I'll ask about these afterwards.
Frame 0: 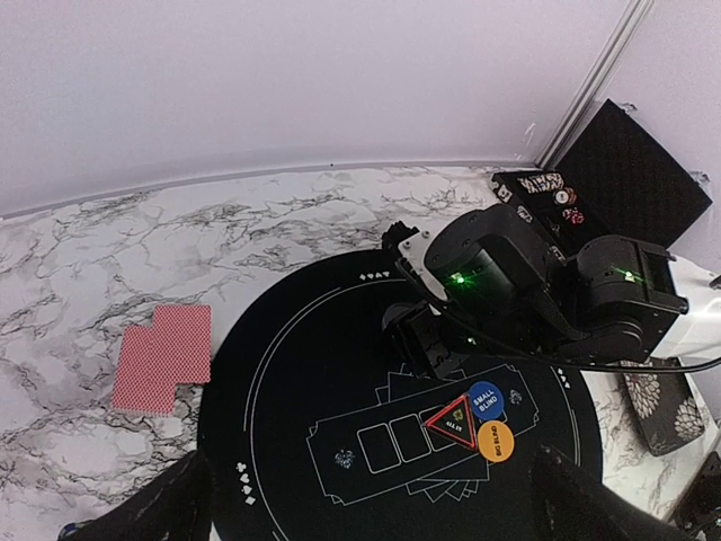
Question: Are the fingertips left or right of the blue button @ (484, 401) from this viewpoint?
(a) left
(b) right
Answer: a

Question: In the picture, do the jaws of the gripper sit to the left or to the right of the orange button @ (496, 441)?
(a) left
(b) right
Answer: a

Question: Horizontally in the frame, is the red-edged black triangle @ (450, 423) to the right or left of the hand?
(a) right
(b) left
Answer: a

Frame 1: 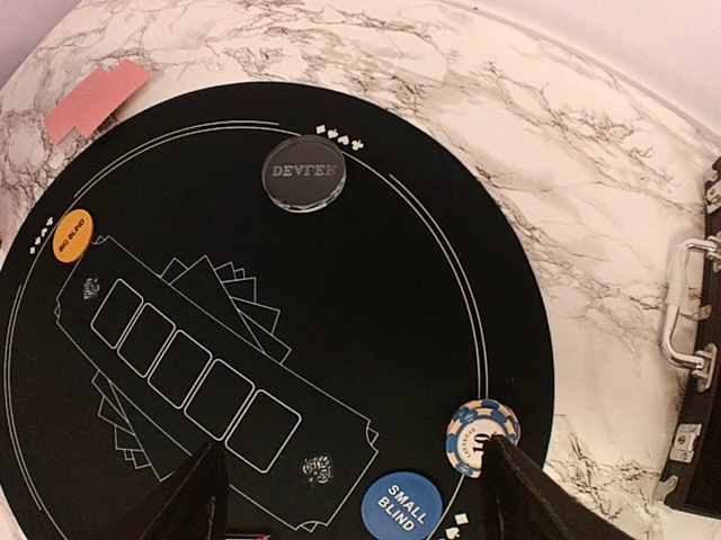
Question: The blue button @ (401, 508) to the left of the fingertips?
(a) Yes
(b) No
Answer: b

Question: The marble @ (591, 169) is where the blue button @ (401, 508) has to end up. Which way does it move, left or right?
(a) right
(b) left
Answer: a

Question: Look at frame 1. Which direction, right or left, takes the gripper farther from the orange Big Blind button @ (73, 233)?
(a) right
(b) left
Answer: a

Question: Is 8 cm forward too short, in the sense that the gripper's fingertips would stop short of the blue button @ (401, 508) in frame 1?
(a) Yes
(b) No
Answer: b

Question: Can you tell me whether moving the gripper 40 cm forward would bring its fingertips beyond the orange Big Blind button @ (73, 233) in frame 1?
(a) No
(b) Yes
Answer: b

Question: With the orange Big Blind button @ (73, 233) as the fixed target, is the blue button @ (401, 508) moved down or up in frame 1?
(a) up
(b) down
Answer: a

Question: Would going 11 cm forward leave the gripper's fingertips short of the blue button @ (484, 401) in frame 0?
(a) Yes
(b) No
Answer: a

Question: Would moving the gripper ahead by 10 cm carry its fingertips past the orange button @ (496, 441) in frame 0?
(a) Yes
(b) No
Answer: b

